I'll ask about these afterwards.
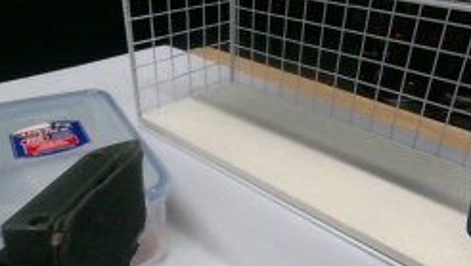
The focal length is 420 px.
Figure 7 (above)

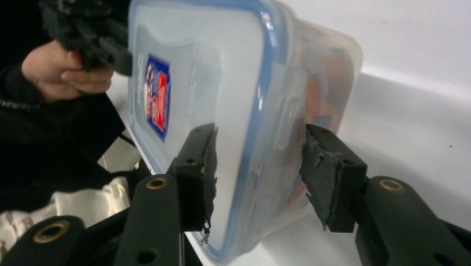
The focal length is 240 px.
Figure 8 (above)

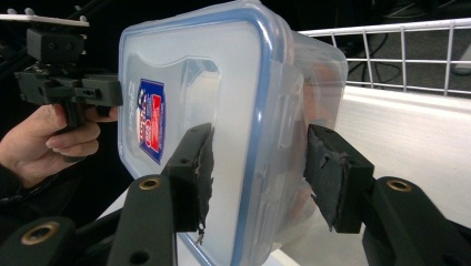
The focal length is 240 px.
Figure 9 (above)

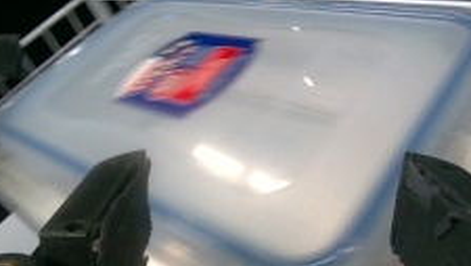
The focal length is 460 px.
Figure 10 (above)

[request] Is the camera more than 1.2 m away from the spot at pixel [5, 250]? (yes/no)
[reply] No
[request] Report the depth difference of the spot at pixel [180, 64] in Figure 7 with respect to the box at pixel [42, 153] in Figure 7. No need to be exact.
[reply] The spot at pixel [180, 64] in Figure 7 sits 0.39 m further back.
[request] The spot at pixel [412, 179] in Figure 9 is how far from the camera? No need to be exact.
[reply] It's roughly 0.32 m from the lens.
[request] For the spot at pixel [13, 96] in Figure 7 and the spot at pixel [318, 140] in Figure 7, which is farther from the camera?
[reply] The spot at pixel [13, 96] in Figure 7, I'd say.
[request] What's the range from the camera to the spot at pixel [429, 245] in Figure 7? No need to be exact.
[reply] 0.30 m from the camera.
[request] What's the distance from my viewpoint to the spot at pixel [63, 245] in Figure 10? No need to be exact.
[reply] Roughly 0.07 m.
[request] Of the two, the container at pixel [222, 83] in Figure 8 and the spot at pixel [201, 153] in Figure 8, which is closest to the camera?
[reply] The spot at pixel [201, 153] in Figure 8 is nearer.
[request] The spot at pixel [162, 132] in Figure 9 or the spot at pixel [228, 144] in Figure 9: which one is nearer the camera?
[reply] It's the spot at pixel [228, 144] in Figure 9.
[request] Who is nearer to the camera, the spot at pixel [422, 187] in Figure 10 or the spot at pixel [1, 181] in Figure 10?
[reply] Pretty sure it's the spot at pixel [422, 187] in Figure 10.
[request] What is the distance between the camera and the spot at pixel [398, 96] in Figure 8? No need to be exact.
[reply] That's 0.16 m.
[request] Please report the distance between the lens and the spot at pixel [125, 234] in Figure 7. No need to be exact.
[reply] Close to 0.09 m.
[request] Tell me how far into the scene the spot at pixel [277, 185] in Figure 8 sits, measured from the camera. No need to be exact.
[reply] The depth is 0.10 m.
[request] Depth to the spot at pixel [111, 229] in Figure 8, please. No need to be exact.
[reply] Depth: 0.06 m.
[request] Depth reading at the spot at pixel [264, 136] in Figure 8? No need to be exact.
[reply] I'd say 0.09 m.
